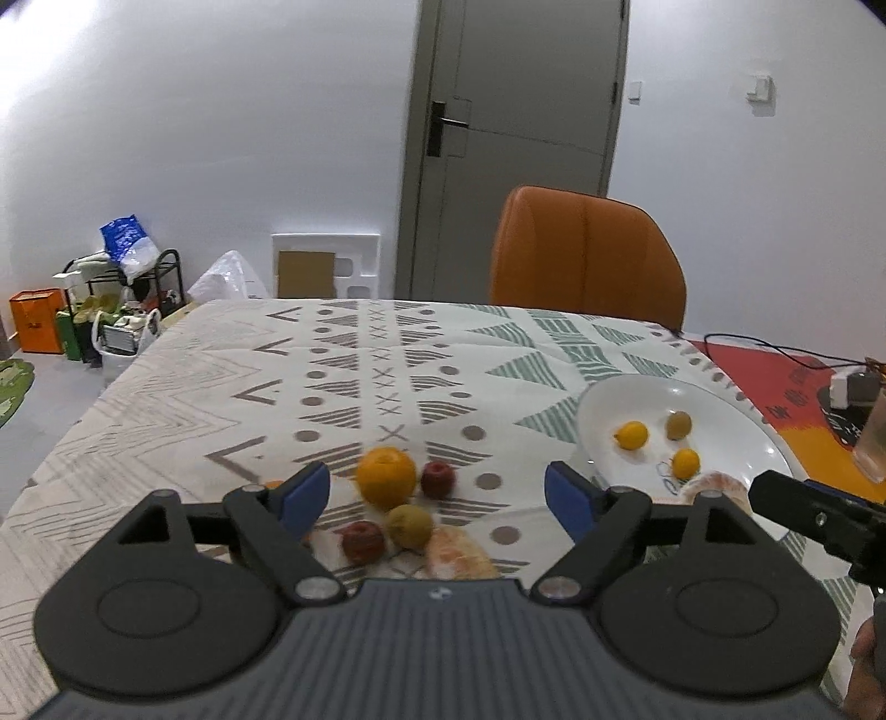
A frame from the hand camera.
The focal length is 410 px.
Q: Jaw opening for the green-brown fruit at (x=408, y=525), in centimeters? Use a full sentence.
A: The width across the green-brown fruit at (x=408, y=525) works out to 3 cm.
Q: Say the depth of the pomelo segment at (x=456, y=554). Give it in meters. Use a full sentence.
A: The distance between the lens and the pomelo segment at (x=456, y=554) is 0.20 m.
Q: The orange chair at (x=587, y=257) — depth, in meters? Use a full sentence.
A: The orange chair at (x=587, y=257) appears at a camera distance of 0.80 m.
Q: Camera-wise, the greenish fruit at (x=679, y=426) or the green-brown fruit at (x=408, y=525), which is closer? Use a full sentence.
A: Of the greenish fruit at (x=679, y=426) and the green-brown fruit at (x=408, y=525), the one in front from the camera's view is the green-brown fruit.
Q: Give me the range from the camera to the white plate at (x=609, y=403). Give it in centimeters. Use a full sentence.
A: Relative to the camera, the white plate at (x=609, y=403) sits at a depth of 33 cm.
